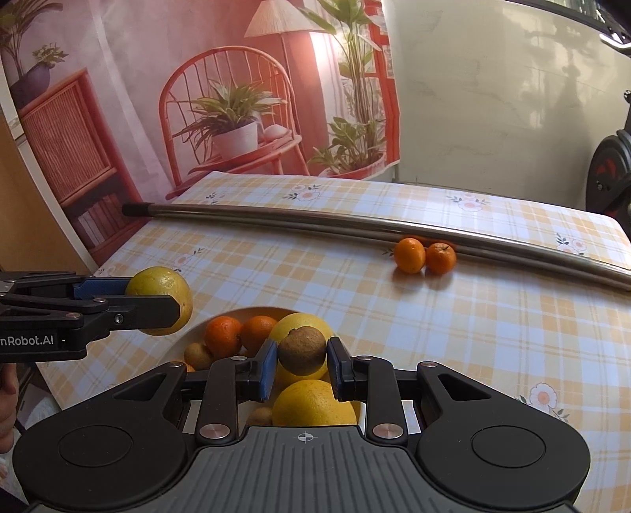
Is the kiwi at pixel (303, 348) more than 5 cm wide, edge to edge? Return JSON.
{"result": false}

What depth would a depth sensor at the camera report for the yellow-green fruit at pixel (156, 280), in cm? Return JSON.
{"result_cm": 17.5}

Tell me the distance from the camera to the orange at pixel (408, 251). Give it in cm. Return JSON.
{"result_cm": 30.3}

